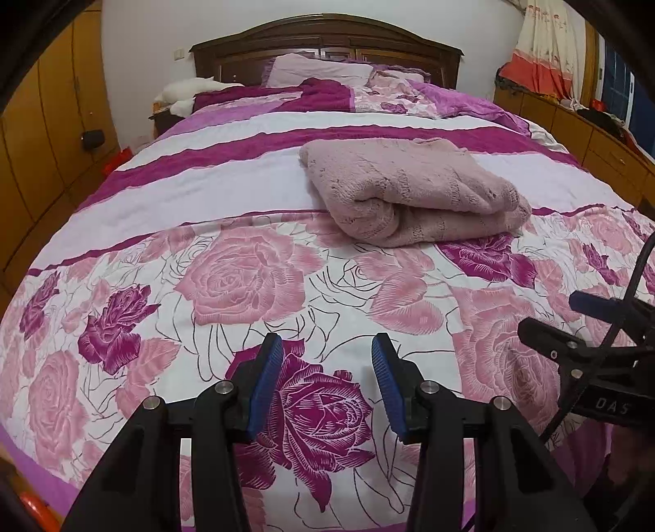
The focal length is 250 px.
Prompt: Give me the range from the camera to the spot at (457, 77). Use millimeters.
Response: 1439 millimetres

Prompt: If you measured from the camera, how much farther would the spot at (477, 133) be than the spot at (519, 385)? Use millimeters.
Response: 380 millimetres

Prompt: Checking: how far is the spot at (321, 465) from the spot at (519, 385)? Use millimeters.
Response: 135 millimetres

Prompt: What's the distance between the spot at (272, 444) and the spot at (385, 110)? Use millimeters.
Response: 811 millimetres

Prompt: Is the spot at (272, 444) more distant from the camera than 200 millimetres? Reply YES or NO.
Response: NO

